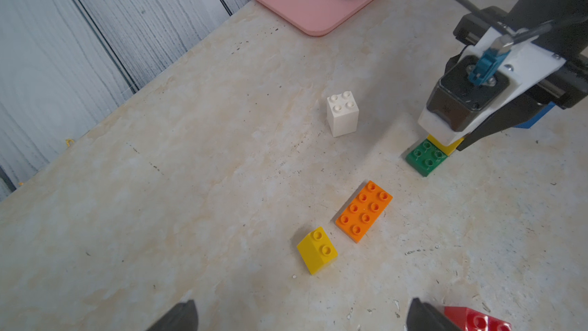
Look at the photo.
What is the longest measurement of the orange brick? 0.062 metres
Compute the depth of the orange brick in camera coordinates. 0.247 metres
